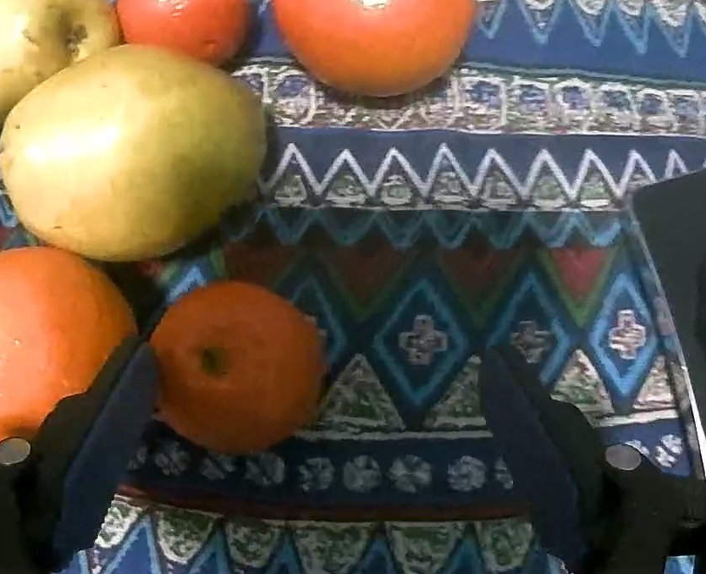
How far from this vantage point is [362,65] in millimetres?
144

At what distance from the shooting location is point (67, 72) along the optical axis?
4.49 inches

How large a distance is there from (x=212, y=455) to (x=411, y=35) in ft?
0.447

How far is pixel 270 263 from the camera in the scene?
16.4 cm

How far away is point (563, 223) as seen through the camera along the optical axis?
0.166 meters

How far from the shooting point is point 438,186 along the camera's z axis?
16.8 centimetres

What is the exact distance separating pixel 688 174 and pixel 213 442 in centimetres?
17.8

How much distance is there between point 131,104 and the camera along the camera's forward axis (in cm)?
11.0

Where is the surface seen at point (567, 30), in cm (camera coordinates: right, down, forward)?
(8.9, -10.0, 18.0)

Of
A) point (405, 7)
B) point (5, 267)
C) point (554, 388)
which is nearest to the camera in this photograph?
point (5, 267)

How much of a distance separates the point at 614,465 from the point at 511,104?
139 mm

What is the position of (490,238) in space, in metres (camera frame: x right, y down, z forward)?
(0.045, -0.015, 0.166)

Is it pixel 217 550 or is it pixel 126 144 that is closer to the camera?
pixel 126 144

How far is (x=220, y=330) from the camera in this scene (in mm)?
117

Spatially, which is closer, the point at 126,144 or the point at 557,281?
the point at 126,144

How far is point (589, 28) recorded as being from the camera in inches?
7.11

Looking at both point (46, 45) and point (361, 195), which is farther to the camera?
point (361, 195)

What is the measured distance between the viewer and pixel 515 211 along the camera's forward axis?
6.59 inches

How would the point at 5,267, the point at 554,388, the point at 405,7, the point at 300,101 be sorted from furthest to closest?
the point at 300,101, the point at 554,388, the point at 405,7, the point at 5,267

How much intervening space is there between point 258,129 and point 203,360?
6.8 cm

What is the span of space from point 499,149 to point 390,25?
6.0cm

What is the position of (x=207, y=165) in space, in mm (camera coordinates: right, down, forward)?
(-36, -30, 125)
